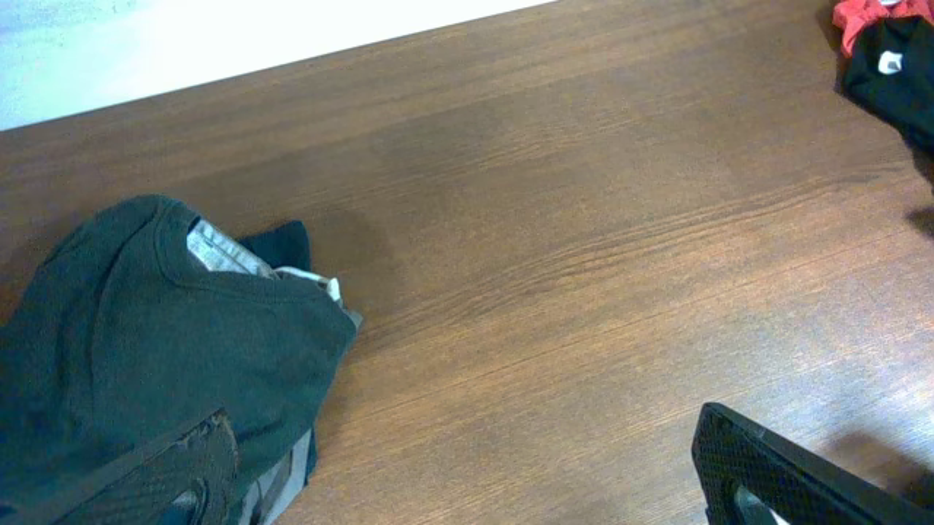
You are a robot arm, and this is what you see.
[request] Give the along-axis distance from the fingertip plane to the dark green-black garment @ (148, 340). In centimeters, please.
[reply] About 22.0 centimeters
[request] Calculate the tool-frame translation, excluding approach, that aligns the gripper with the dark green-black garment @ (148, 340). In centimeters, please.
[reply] Left: 24.0 centimeters; down: 13.5 centimeters
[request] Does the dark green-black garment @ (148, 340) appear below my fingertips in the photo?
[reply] No
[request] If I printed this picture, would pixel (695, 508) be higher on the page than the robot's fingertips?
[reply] No
